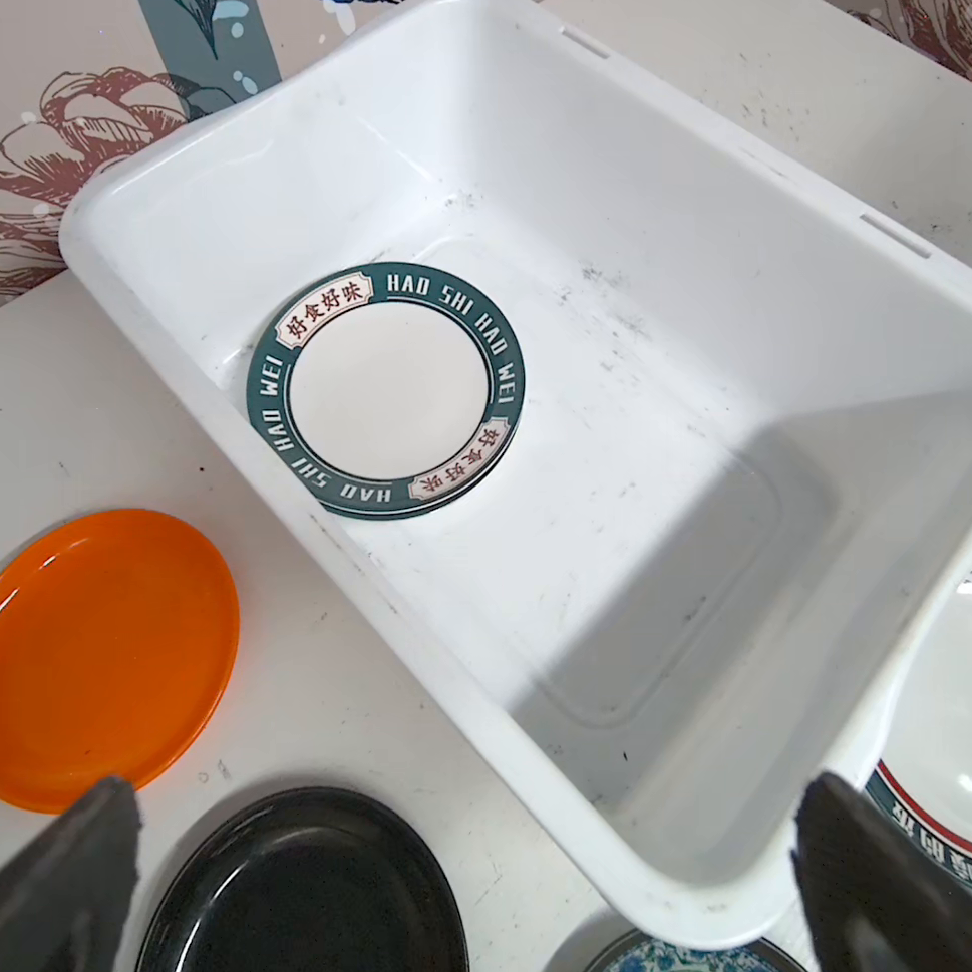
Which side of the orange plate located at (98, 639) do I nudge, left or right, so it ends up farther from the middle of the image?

right

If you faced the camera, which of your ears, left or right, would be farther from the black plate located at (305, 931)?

left

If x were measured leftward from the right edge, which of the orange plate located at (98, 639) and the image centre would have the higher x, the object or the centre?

the object

